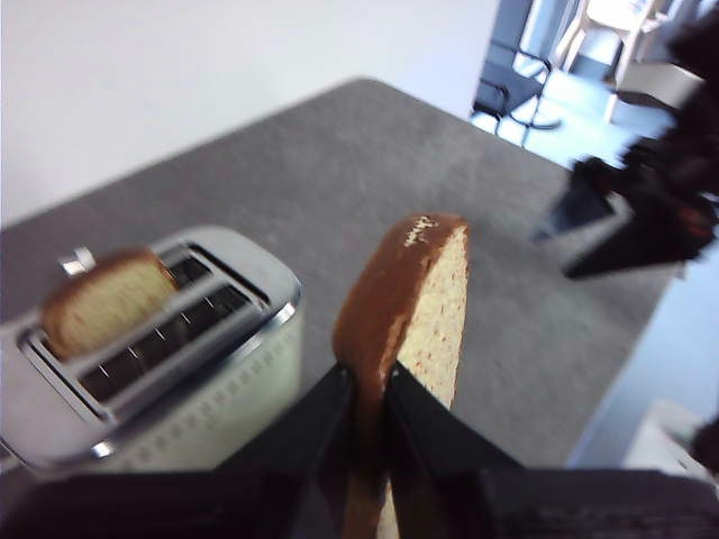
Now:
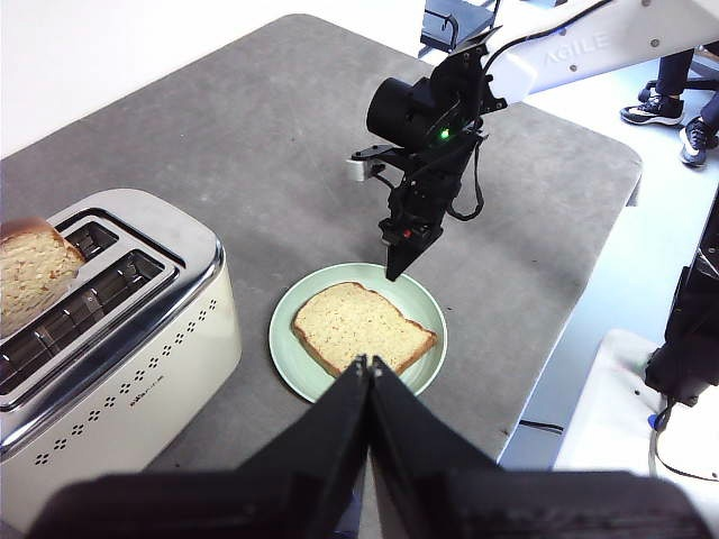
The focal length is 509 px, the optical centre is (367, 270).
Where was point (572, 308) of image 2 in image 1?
[619, 374]
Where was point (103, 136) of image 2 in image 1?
[184, 177]
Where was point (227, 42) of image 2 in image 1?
[299, 99]
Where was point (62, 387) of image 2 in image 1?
[157, 403]
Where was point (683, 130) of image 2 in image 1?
out of view
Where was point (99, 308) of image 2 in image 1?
[187, 334]
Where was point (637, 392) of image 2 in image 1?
[682, 464]
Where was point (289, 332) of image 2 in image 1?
hidden
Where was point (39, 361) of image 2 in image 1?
[134, 377]
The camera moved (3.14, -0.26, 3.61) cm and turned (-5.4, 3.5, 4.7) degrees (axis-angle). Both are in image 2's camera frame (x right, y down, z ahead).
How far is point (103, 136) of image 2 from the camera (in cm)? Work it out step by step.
In image 1: (184, 177)
Lens distortion: small
Corrected for the turn = (184, 177) rotated by (5.4, -3.5, -4.7) degrees = (134, 141)
Parallax in x = 134 - 103 = 31 px
Pixels from centre = 134 - 367 = -233 px
Depth = (focal length * move right - pixels from centre * move ahead) / parallax = (509 * 3.14 - (-233) * 3.61) / 31 = (1598.26 - (-841.13)) / 31 = 2439.39 / 31 = 78.7 cm
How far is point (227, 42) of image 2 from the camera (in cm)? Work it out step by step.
In image 1: (299, 99)
Lens distortion: small
Corrected for the turn = (299, 99) rotated by (5.4, -3.5, -4.7) degrees = (247, 49)
Parallax in x = 247 - 227 = 20 px
Pixels from centre = 247 - 367 = -120 px
Depth = (focal length * move right - pixels from centre * move ahead) / parallax = (509 * 3.14 - (-120) * 3.61) / 20 = (1598.26 - (-433.2)) / 20 = 2031.46 / 20 = 101.6 cm
